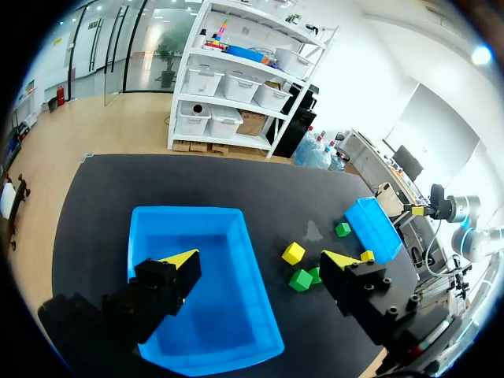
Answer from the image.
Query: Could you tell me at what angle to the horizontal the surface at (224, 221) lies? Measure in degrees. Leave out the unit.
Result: 86
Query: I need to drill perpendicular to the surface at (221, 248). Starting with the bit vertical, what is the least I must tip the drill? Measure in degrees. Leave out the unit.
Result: 2
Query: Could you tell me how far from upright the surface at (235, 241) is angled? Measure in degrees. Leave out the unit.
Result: 5
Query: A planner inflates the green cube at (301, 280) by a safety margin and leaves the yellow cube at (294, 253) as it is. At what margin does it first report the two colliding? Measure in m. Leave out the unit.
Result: 0.02
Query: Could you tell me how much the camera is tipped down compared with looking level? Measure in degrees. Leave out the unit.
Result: 42
